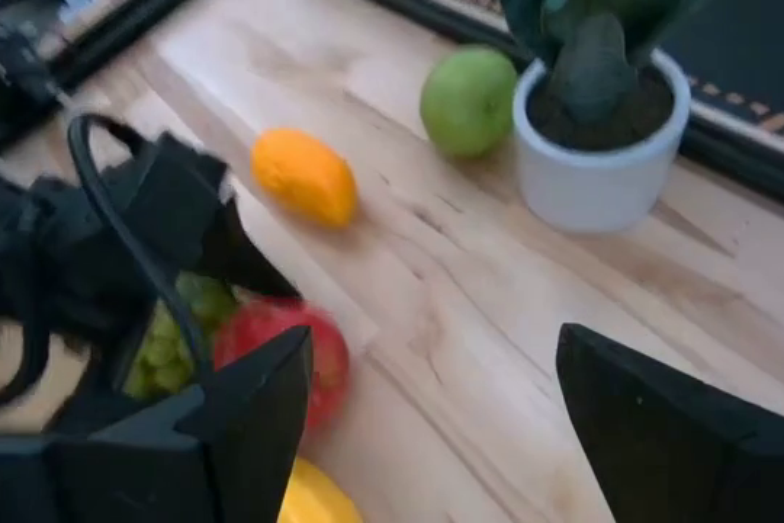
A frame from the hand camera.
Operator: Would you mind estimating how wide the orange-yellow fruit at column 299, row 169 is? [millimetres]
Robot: 54
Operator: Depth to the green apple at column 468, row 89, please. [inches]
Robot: 12.4
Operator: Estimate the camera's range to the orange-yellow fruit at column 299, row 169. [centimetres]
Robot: 33.9
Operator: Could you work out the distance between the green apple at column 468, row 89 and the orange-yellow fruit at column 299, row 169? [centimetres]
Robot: 12.9
